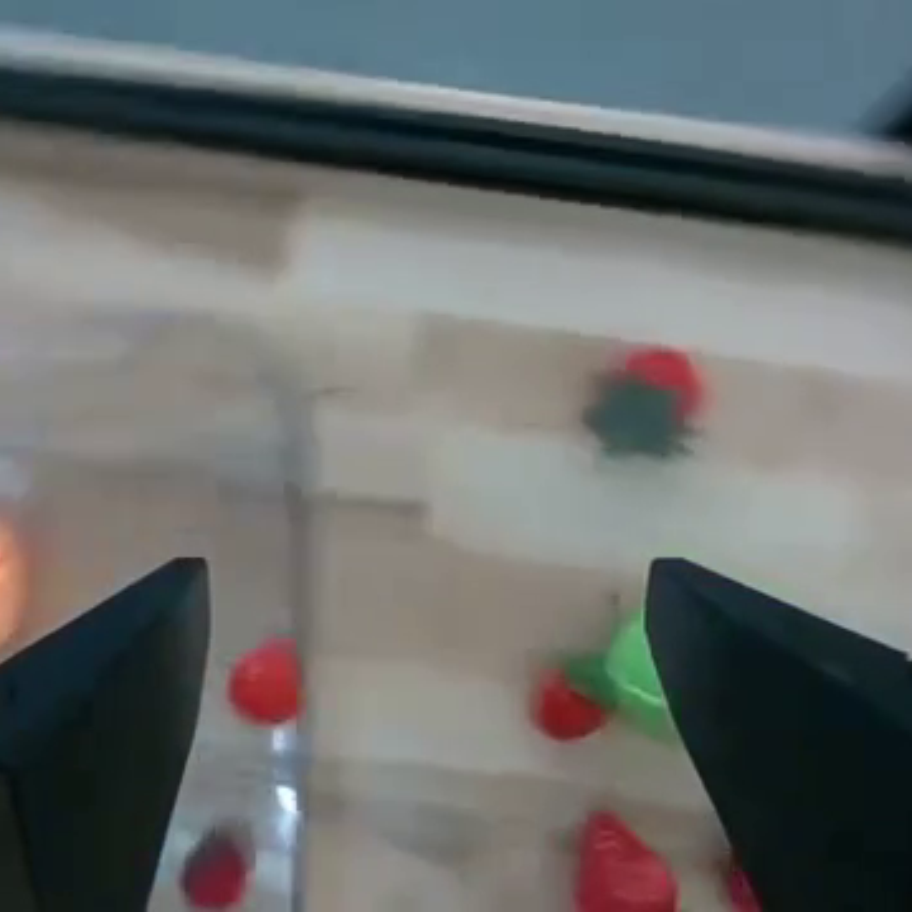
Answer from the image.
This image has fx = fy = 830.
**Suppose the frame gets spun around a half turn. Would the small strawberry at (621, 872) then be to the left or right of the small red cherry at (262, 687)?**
left

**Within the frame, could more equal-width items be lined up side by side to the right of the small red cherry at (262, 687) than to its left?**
yes

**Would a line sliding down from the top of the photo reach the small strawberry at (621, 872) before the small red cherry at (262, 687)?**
no

